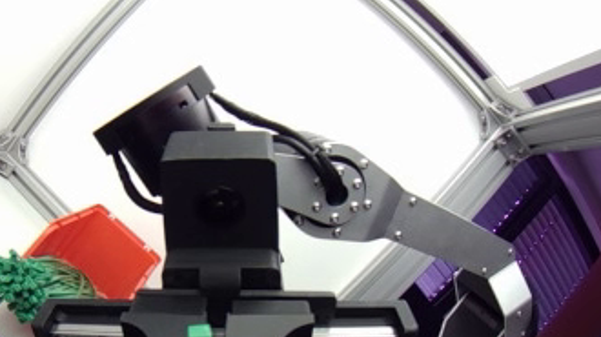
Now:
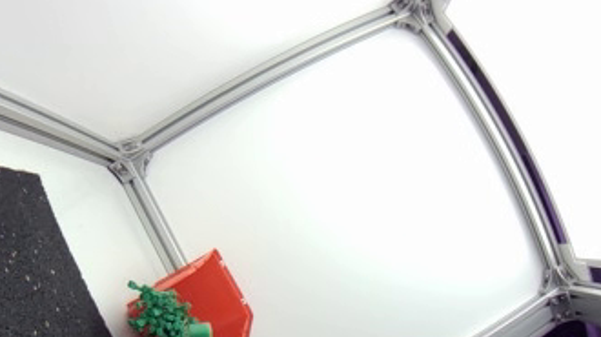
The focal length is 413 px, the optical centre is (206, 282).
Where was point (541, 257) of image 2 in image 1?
[471, 101]
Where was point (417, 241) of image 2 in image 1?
[320, 125]
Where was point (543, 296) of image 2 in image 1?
[487, 140]
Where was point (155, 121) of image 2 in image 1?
[17, 106]
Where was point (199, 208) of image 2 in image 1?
[85, 173]
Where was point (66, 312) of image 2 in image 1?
out of view
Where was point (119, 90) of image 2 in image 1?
out of view
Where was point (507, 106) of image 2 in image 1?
out of view
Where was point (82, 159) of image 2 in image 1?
out of view
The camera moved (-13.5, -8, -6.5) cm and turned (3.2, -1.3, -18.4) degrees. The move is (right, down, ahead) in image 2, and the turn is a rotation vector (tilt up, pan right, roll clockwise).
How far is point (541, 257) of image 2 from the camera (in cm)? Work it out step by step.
Match in image 1: (471, 101)
Lens distortion: too large to triangulate
Depth ≈ 69.2 cm
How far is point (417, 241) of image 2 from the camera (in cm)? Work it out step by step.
Match in image 1: (320, 125)
Lens distortion: too large to triangulate
Depth ≈ 76.3 cm
